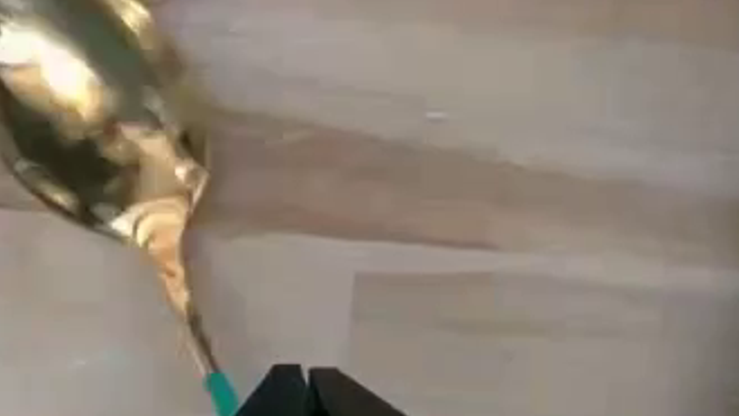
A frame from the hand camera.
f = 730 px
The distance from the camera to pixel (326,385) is 96 mm.
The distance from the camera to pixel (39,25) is 128 mm.
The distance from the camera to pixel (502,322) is 158 mm.
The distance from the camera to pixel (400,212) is 152 mm.
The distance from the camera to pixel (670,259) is 162 mm.
